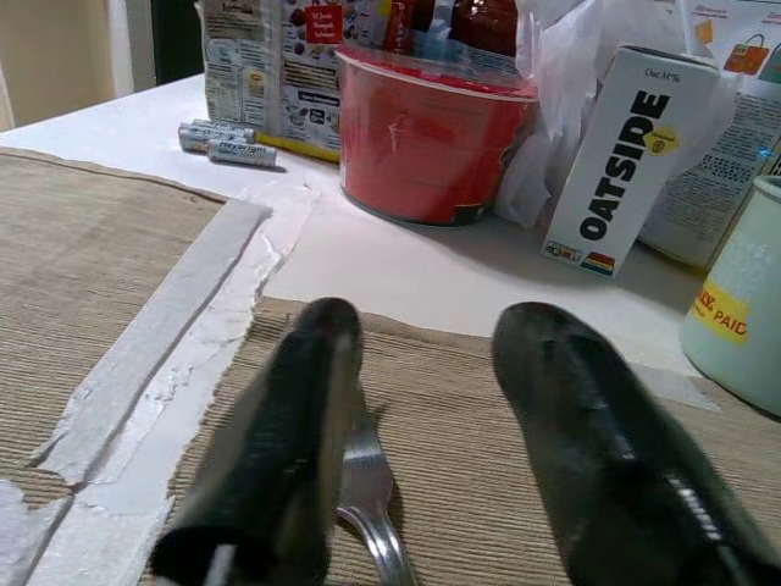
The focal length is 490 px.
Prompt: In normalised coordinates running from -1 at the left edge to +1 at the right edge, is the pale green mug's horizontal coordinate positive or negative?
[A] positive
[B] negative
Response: A

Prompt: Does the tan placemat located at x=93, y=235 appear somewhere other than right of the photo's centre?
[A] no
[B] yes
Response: B

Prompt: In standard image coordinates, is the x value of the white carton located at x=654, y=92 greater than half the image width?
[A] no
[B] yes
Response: B

